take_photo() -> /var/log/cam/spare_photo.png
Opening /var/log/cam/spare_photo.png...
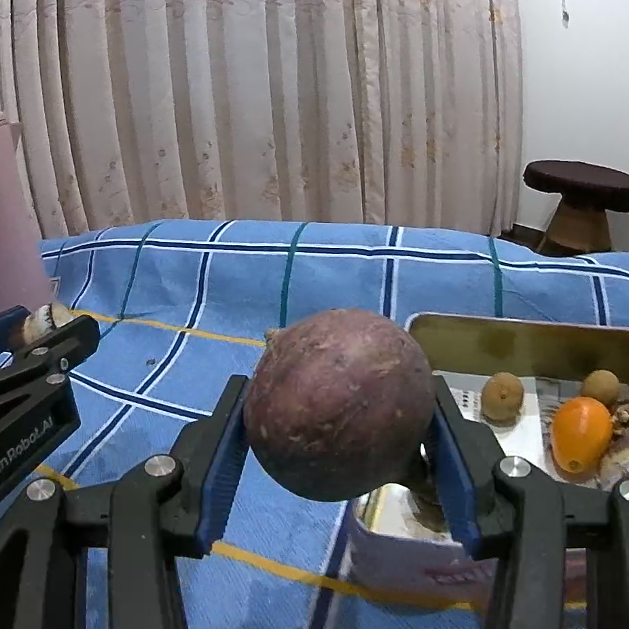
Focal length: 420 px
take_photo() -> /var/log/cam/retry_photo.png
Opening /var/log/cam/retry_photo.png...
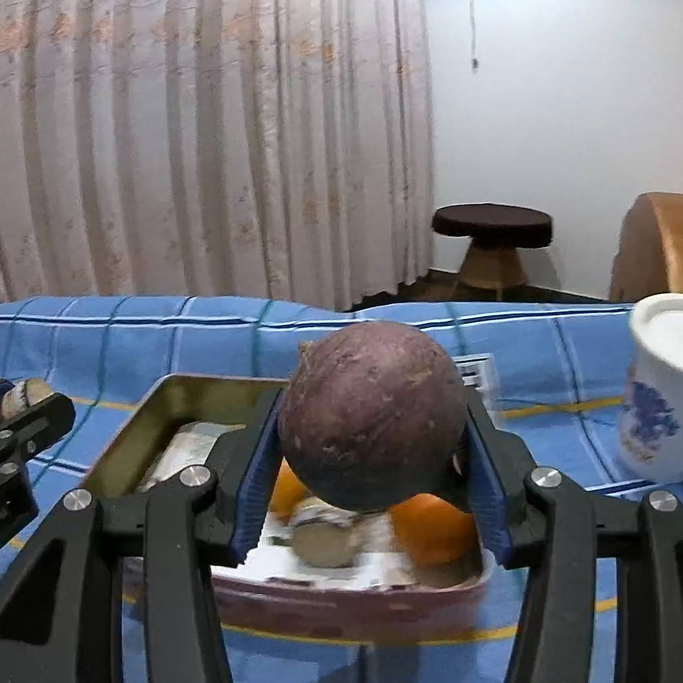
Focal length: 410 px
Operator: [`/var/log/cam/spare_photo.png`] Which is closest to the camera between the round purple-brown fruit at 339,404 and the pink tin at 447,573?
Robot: the round purple-brown fruit
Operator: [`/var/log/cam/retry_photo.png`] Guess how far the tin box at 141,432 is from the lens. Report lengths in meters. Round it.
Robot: approx. 0.22 m
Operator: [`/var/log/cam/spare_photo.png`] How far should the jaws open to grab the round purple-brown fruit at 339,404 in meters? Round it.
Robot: approx. 0.04 m
